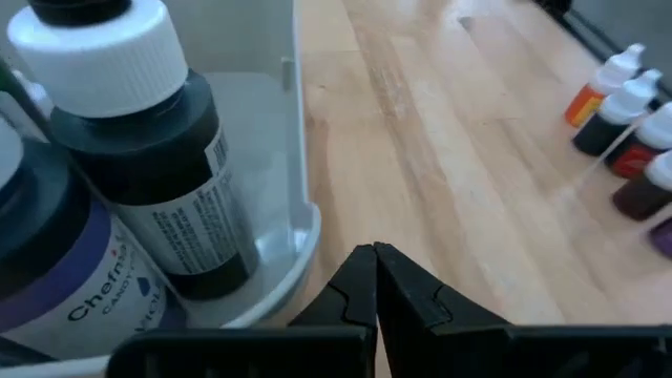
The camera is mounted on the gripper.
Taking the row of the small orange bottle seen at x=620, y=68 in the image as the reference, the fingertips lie below it.
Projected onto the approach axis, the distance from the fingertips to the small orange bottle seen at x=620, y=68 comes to 0.099 m.
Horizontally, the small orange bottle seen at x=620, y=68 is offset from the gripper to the right.
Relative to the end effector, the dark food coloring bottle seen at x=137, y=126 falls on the left.
